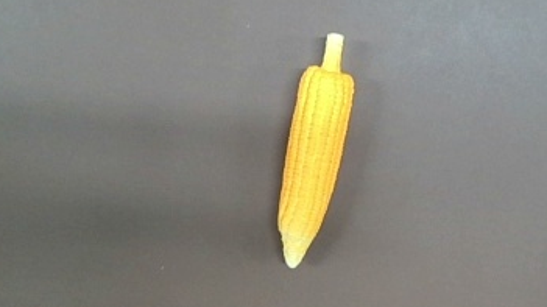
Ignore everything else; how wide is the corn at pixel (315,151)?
4.8 centimetres.
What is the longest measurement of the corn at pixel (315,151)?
21.1 centimetres.
